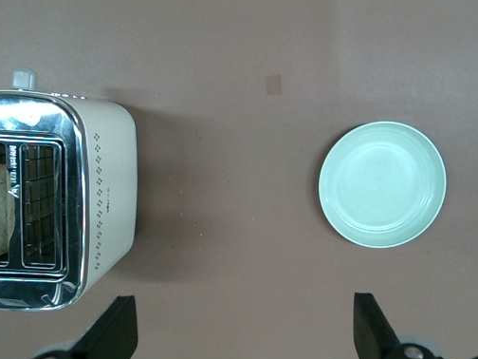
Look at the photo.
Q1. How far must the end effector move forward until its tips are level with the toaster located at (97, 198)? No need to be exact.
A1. About 27 centimeters.

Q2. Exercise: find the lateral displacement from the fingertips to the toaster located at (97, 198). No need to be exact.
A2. 19 centimeters left.

